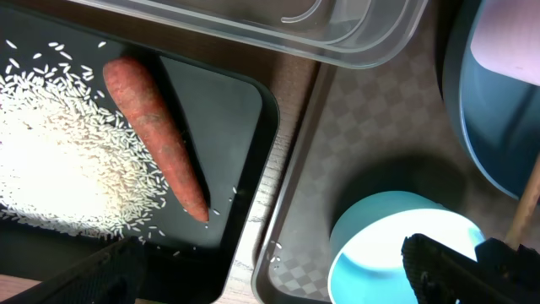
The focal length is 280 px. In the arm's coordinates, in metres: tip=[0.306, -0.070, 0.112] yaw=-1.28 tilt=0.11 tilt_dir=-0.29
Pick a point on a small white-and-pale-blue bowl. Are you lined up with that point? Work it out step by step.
Small white-and-pale-blue bowl: at (394, 214)
Where the gripper would land: (262, 145)
Offset right in the picture: about 0.086 m
Offset up in the picture: about -0.036 m
Picture right, in the arm's axes = (cos(yaw), sin(yaw)) = (cos(-1.28), sin(-1.28)) = (0.287, -0.958)
Picture up, in the arm's axes = (-sin(yaw), cos(yaw)) = (0.958, 0.287)
Move = offset right * picture right + offset up * picture up = 0.086 * (0.287, -0.958) + (-0.036) * (0.958, 0.287) = (-0.010, -0.093) m
New position = tip + move = (0.306, -0.070) + (-0.010, -0.093) = (0.296, -0.163) m
Length of the move = sqrt((-0.010)^2 + (-0.093)^2) = 0.094 m
Lined up (within 0.02 m)? 0.094 >= 0.02, so no
